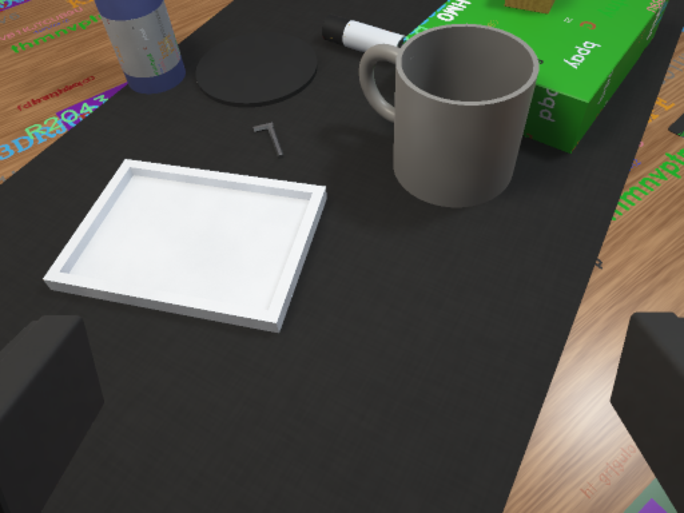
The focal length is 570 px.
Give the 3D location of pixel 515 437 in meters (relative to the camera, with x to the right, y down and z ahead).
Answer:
(0.081, 0.085, 0.266)

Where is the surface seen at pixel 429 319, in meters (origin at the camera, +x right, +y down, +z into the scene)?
(0.048, 0.035, 0.308)

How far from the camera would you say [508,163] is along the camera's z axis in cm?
34.3

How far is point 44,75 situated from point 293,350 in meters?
0.348

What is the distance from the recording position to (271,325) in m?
0.302

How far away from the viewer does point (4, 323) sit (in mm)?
321

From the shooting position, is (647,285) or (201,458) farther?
(647,285)

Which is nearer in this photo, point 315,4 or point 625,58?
point 625,58

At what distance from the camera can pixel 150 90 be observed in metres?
0.446

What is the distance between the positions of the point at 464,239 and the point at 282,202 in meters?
0.117

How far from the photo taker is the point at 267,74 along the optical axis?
0.450 meters

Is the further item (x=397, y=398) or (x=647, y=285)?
(x=647, y=285)

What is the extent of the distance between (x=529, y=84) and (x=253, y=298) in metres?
0.191

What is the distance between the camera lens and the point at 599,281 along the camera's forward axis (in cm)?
31.9

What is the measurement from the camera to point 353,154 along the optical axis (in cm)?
39.3

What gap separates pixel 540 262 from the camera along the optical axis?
0.328 metres

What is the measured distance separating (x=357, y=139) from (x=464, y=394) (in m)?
0.201
